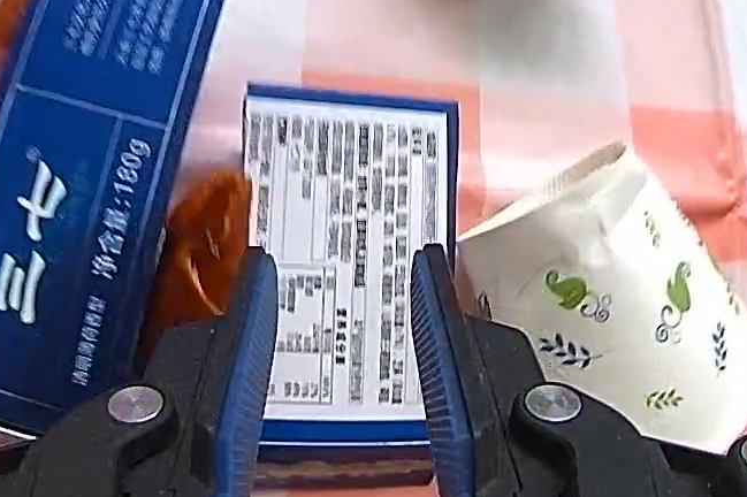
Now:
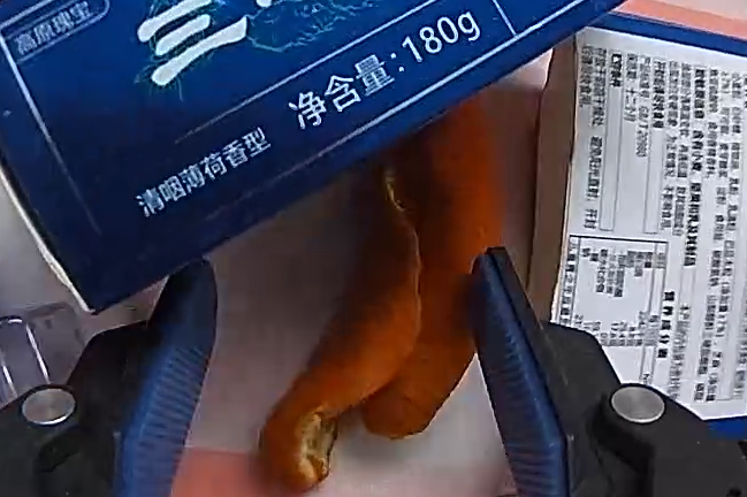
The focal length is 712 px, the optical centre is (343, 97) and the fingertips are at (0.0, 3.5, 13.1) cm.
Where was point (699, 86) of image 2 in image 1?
[363, 139]
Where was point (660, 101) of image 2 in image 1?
[324, 154]
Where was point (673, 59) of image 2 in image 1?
[339, 118]
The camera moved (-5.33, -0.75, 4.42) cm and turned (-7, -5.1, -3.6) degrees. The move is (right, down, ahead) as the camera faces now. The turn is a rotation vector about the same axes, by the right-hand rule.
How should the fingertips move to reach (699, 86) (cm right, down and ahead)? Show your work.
Same point in image 1: (363, 139)
Lens distortion: too large to triangulate
Depth ≈ 13.7 cm
Right of the camera ≈ 7.5 cm
Down from the camera ≈ -0.2 cm
From the fingertips = (right, down, depth) - fingertips = (7.5, -0.2, 13.7) - (0.0, 3.5, 13.1) = (7.5, -3.7, 0.6) cm
Between the fingers? no
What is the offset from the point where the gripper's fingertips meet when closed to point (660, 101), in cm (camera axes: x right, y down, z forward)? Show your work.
Same point in image 1: (324, 154)
Lens distortion: too large to triangulate
Depth ≈ 13.6 cm
Right of the camera ≈ 6.5 cm
Down from the camera ≈ 0.1 cm
From the fingertips = (right, down, depth) - fingertips = (6.5, 0.1, 13.6) - (0.0, 3.5, 13.1) = (6.5, -3.4, 0.5) cm
Between the fingers? no
